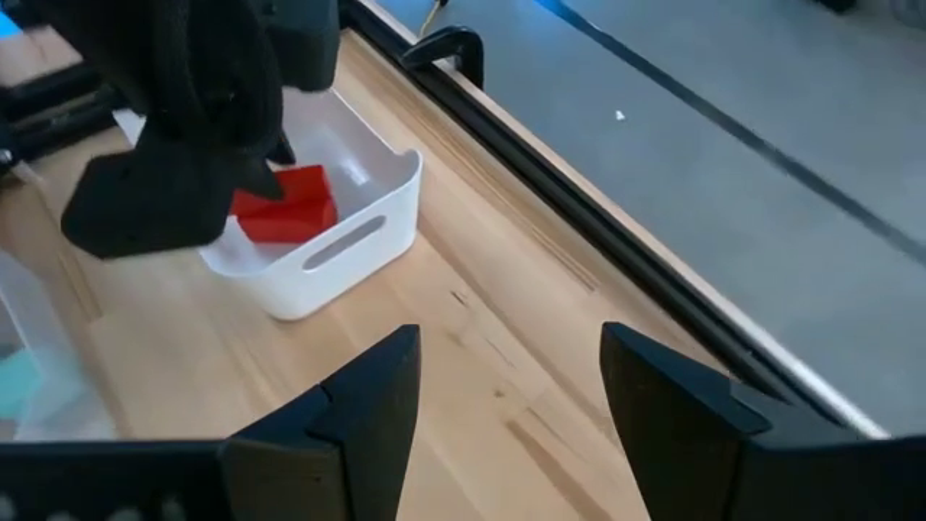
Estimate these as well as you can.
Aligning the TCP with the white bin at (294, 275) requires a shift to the left.
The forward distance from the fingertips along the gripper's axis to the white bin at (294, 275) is 0.16 metres.
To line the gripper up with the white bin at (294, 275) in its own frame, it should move 0.11 metres to the left and 0.05 metres down.
